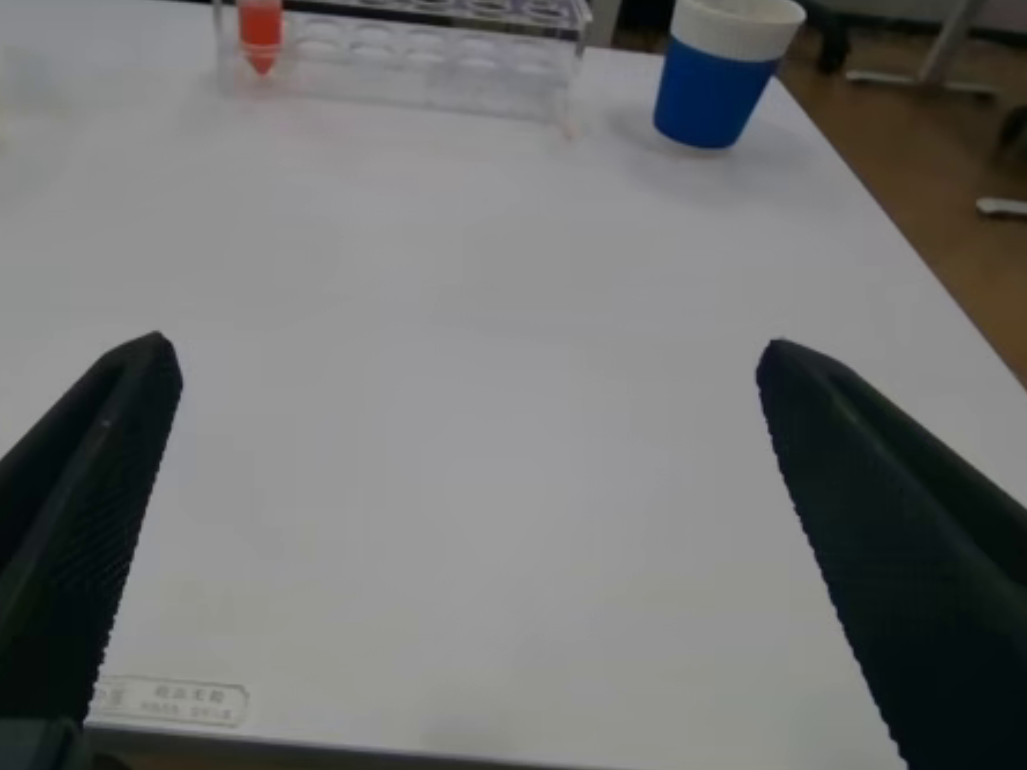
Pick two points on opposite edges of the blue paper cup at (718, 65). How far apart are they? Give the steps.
True size ~ 6.4 cm
Edge pixels: (666, 56), (771, 75)
Apparent size = sqrt((771 - 666)**2 + (75 - 56)**2) = 107 px
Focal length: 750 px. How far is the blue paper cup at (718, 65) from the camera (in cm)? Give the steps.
Distance = focal length * true size / apparent size = 750 * 6.4 / 107 = 44.9 cm
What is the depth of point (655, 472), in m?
0.30
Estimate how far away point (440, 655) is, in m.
0.23
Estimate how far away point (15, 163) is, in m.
0.42
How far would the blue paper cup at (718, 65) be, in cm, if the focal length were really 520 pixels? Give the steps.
Distance = focal length * true size / apparent size = 520 * 6.4 / 107 = 31.1 cm
